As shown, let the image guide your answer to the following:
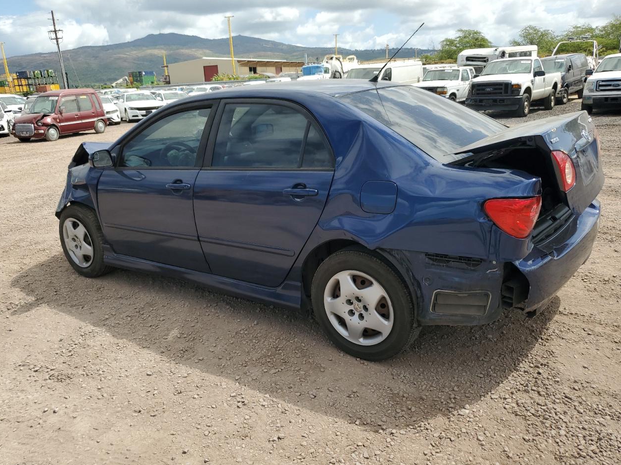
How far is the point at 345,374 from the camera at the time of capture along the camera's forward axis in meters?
3.12

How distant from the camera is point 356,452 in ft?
8.21

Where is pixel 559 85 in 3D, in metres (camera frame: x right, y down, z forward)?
(9.48, -5.61, 19.74)

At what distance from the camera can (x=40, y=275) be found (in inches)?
199

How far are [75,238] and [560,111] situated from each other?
58.8ft

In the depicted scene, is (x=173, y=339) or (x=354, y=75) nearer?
(x=173, y=339)

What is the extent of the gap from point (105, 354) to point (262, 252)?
4.19 feet

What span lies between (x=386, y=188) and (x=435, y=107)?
1175mm

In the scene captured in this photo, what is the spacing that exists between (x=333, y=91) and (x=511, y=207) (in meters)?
1.46

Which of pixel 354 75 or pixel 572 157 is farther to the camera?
pixel 354 75

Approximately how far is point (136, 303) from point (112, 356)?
32.8 inches

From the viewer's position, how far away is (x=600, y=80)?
591 inches

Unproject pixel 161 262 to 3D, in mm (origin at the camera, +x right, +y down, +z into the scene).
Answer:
(-1199, 246, 4190)

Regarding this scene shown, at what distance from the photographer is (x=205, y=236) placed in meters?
3.74

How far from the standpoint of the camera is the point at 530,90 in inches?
685

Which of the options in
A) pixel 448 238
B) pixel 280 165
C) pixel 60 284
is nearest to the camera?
pixel 448 238

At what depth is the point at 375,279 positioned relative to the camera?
9.83 feet

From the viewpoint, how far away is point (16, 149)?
17127 mm

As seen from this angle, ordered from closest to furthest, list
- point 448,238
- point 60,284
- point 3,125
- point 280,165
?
point 448,238 → point 280,165 → point 60,284 → point 3,125

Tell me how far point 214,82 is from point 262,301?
4428cm

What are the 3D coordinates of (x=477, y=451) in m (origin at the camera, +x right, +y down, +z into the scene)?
(0.79, 1.04, 2.46)

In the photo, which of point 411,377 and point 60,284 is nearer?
point 411,377

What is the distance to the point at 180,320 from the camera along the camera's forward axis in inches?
156
